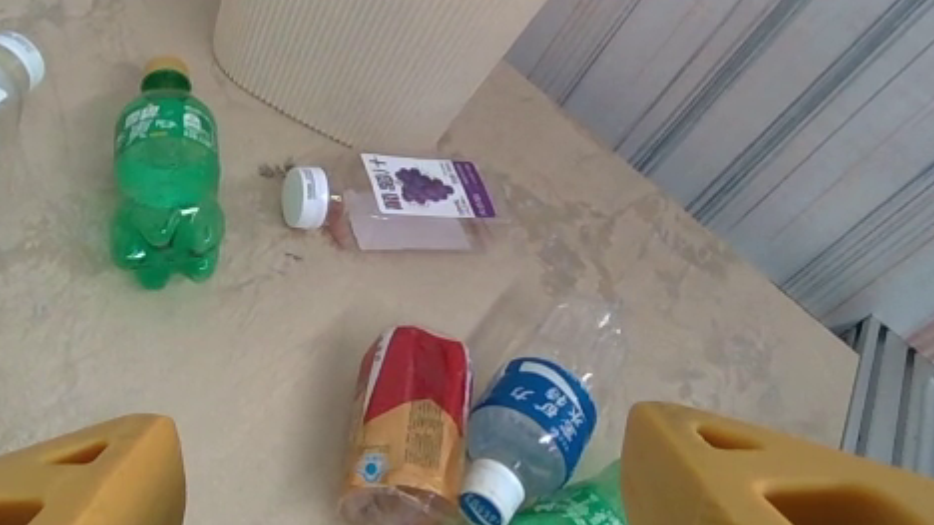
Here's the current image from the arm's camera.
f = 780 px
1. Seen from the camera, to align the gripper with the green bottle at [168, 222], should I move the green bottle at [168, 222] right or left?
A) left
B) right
B) right
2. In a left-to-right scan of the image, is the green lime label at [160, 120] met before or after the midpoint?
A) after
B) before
B) before
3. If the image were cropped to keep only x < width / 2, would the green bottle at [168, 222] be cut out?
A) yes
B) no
B) no
